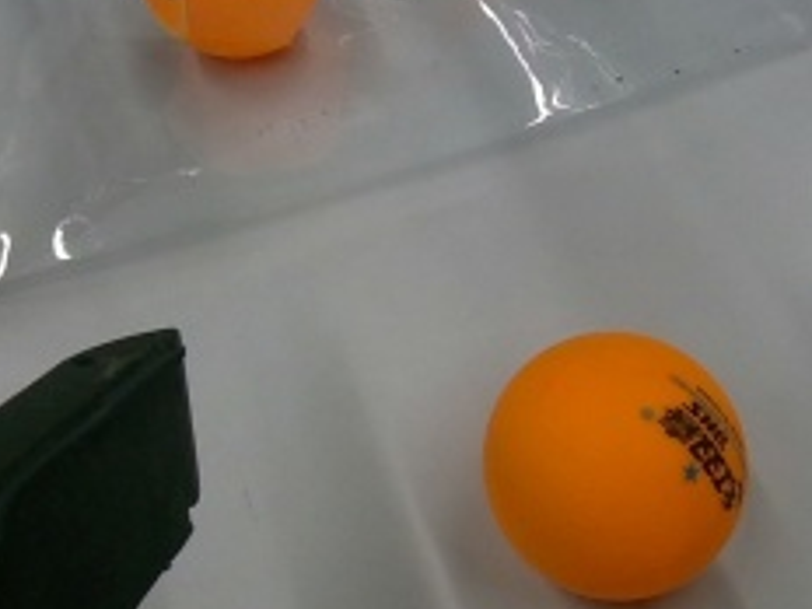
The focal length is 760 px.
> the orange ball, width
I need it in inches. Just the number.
1.4
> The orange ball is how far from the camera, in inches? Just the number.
3.9
